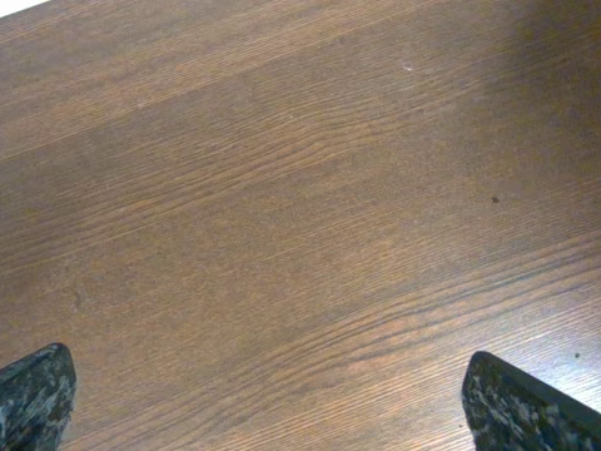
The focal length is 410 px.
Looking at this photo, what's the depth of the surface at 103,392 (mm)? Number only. 301
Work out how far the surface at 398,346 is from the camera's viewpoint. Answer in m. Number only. 0.31
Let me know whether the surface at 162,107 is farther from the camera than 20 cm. yes
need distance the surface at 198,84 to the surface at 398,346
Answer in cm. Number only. 28
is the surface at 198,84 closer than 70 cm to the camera yes
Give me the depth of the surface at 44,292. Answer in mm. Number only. 317
